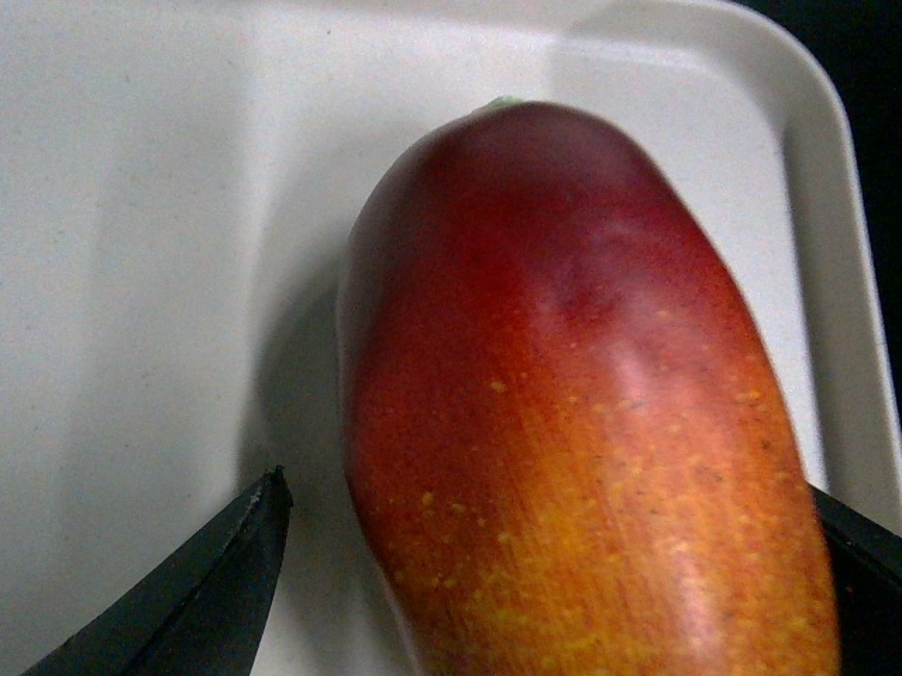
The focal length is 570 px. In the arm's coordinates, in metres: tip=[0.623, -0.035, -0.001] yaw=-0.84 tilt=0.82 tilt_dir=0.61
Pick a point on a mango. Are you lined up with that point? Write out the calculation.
Mango: pixel (578, 409)
Spot straight below the gripper: (514, 478)
Error right in the image ≈ -0.002 m
Error up in the image ≈ 0.004 m
Image right, in the arm's axes = (cos(yaw), sin(yaw)) = (cos(-0.84), sin(-0.84)) = (0.667, -0.745)
Image up, in the arm's axes = (-sin(yaw), cos(yaw)) = (0.745, 0.667)
Move = error right * image right + error up * image up = -0.002 * (0.667, -0.745) + 0.004 * (0.745, 0.667) = (0.002, 0.004) m
Goal = tip + move = (0.623, -0.035) + (0.002, 0.004) = (0.625, -0.031) m
Length of the move = sqrt(0.002^2 + 0.004^2) = 0.004 m
Lined up (within 0.02 m)? 0.004 < 0.02, so yes
